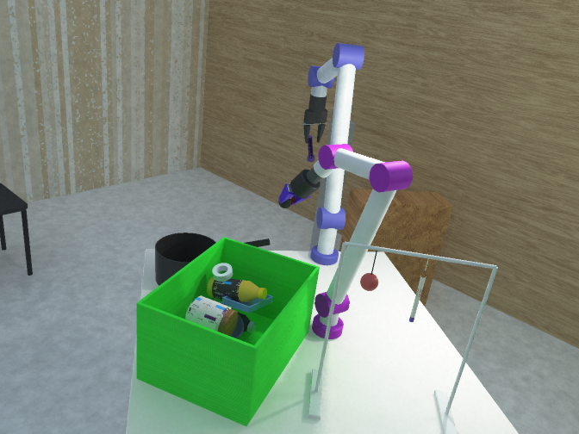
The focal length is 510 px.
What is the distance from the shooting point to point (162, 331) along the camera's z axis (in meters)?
1.138

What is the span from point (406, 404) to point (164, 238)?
89.5cm

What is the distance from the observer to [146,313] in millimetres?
1136

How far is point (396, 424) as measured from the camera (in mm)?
1201

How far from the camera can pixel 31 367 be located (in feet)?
7.807

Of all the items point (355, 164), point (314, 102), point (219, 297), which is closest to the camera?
point (355, 164)

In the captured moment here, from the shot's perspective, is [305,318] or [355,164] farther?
[305,318]

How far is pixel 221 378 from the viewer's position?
43.93 inches

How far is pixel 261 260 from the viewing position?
57.11 inches

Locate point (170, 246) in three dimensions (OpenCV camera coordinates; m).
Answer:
(-0.398, 0.099, 1.691)

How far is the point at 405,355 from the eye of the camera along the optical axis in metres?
1.439

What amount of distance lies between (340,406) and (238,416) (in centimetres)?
25.8

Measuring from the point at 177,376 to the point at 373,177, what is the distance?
0.648m

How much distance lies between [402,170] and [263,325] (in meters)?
0.623

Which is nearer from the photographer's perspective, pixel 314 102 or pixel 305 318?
pixel 305 318

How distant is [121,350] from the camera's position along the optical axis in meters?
2.557

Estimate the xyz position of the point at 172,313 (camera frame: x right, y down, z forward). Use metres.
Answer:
(-0.298, 0.246, 1.296)
